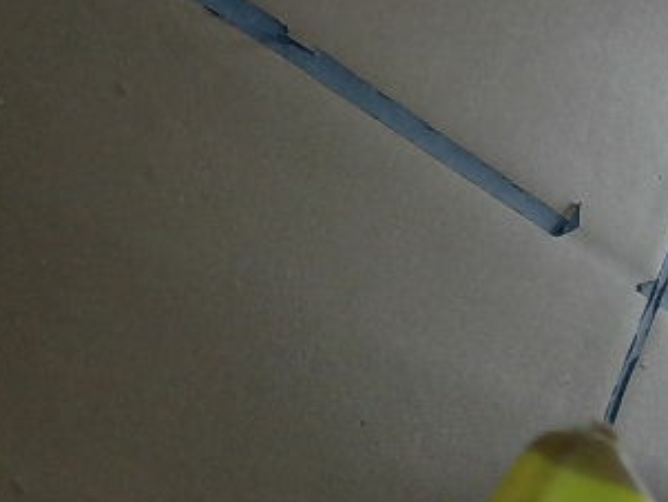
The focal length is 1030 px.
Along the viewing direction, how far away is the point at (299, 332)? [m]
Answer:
0.384 meters
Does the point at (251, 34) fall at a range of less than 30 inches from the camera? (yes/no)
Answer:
yes
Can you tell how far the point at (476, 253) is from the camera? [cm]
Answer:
43.5 centimeters
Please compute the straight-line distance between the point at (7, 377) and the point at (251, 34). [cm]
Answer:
13.2 centimeters
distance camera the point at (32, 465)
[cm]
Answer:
33.0 centimeters
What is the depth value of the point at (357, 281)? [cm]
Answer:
39.7 centimeters
